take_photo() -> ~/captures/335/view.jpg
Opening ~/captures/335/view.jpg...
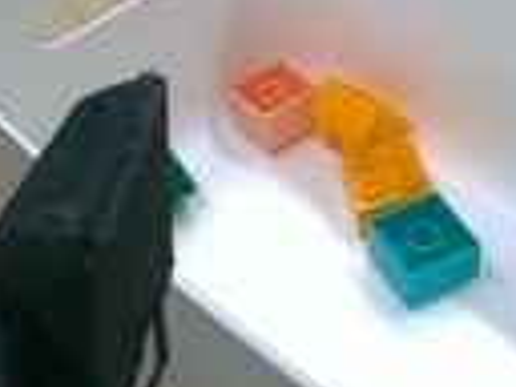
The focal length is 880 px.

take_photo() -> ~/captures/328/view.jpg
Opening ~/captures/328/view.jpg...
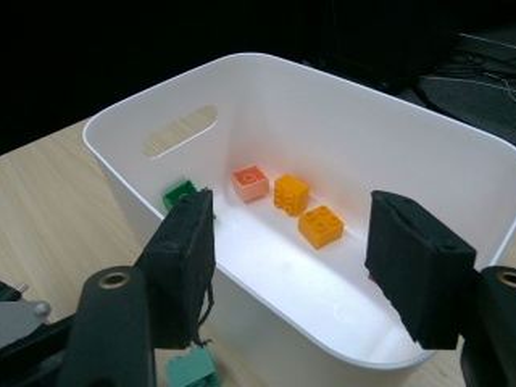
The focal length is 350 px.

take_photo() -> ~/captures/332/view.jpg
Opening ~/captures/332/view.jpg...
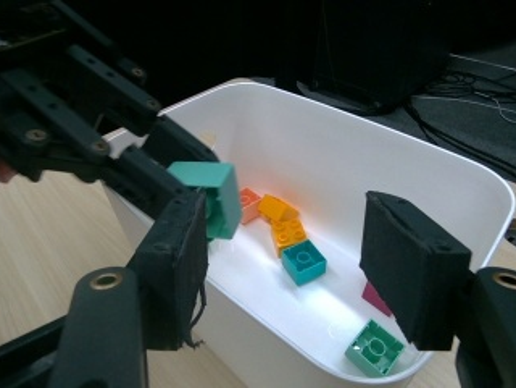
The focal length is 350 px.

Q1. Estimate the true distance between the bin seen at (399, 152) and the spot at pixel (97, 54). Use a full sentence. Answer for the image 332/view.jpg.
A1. A straight line from the bin seen at (399, 152) to the spot at pixel (97, 54) would be 21.8cm long.

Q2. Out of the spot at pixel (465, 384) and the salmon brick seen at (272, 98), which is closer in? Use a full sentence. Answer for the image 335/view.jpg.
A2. Between the spot at pixel (465, 384) and the salmon brick seen at (272, 98), the one that comes first in depth is the spot at pixel (465, 384).

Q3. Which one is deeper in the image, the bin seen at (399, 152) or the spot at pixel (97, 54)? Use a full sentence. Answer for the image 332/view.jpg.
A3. Comparing the bin seen at (399, 152) and the spot at pixel (97, 54), the more distant object is the bin seen at (399, 152).

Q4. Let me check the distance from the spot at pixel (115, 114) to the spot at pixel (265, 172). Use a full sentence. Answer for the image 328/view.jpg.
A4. Going straight from the spot at pixel (115, 114) to the spot at pixel (265, 172) covers 17.5cm.

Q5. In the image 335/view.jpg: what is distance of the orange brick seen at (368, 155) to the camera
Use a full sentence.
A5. The camera's distance to the orange brick seen at (368, 155) comes out to 36.1cm.

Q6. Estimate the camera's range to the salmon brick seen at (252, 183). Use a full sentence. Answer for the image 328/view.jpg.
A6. From the lens, the salmon brick seen at (252, 183) is about 37.0cm away.

